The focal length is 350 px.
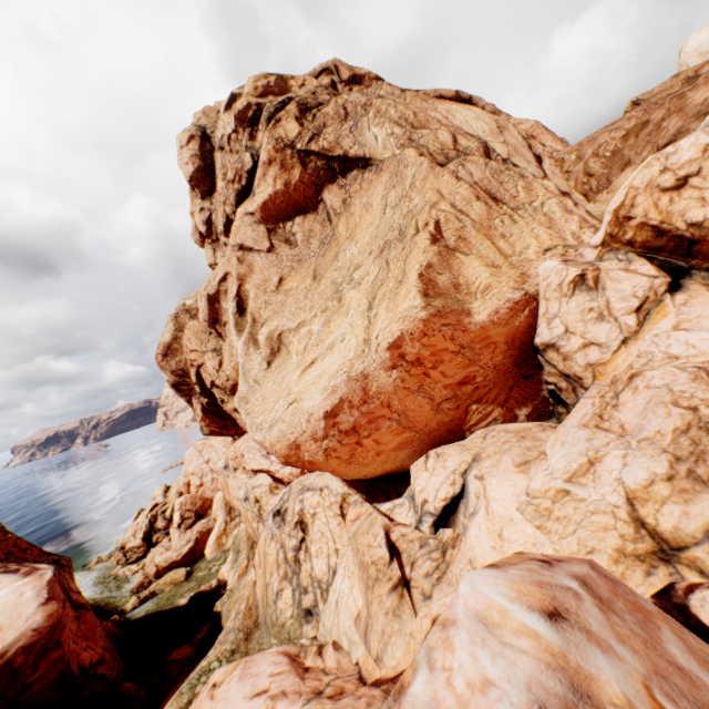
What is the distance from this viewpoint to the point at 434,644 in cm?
279

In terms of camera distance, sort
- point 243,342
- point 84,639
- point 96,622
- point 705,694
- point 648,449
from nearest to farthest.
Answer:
point 705,694
point 648,449
point 243,342
point 84,639
point 96,622

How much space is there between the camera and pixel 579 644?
2.74 m

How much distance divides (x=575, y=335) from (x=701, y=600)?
314 inches

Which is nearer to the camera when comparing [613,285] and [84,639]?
[613,285]

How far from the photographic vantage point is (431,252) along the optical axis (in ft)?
42.5

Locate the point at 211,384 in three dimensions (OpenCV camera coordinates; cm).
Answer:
(-863, 183, 2133)

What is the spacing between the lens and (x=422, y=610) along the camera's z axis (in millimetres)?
9242

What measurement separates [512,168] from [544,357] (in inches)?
405

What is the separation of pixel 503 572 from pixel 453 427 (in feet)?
32.7

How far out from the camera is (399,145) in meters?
17.8

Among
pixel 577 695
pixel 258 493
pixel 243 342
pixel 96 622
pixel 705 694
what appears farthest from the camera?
pixel 258 493

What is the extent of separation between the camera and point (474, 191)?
49.7ft

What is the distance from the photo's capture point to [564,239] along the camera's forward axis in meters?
14.2

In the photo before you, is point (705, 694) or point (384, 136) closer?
point (705, 694)

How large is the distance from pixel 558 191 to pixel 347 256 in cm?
1058

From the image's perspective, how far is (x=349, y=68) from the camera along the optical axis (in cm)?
2577

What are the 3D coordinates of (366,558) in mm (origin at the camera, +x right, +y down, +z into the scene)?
(369, 6482, 11242)

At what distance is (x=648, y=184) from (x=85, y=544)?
73.6 m

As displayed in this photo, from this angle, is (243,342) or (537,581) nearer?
(537,581)

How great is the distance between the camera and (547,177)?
1852 centimetres

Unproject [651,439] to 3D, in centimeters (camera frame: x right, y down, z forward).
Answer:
(574, 164, 684)

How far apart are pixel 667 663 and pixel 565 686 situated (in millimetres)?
1230
